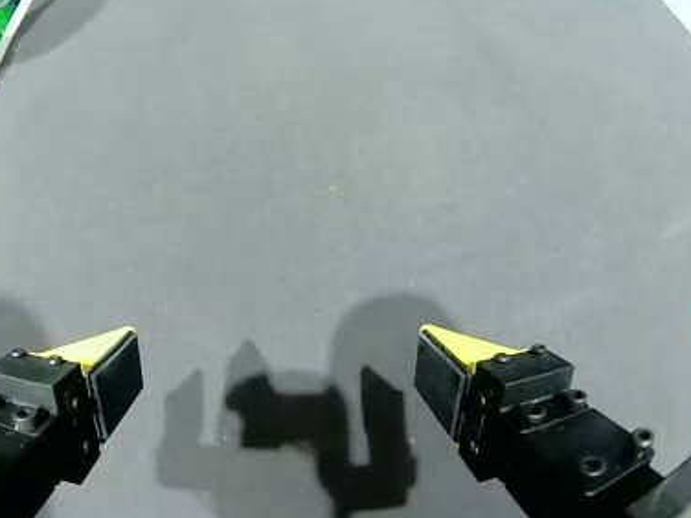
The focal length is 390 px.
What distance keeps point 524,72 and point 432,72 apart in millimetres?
88

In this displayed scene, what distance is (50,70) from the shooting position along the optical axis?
274mm

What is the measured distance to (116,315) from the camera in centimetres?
20.7

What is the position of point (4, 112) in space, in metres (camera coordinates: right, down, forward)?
(-0.338, -0.135, 0.257)

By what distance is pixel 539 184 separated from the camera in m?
0.246

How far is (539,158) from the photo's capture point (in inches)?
9.94

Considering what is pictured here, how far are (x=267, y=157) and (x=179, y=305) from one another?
0.111 meters

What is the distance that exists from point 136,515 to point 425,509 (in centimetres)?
16.1

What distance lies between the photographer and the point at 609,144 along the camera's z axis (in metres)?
0.261

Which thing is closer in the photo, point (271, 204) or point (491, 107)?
point (271, 204)

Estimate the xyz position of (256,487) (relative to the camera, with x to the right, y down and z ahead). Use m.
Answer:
(-0.041, 0.126, 0.181)

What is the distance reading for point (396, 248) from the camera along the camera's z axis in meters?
0.228

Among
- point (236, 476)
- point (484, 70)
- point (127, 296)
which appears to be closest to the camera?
point (236, 476)

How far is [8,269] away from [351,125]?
0.278 m

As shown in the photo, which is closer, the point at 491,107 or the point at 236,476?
the point at 236,476

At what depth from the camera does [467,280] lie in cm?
22.3

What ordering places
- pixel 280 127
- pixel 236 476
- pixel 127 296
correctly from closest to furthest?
pixel 236 476 → pixel 127 296 → pixel 280 127

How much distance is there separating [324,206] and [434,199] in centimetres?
7.0

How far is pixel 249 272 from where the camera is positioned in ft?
0.722

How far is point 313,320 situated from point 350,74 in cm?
18.3

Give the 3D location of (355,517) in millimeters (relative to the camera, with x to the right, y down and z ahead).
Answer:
(12, 141, 179)

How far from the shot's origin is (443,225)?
0.234 m

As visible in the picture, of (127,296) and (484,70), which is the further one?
(484,70)
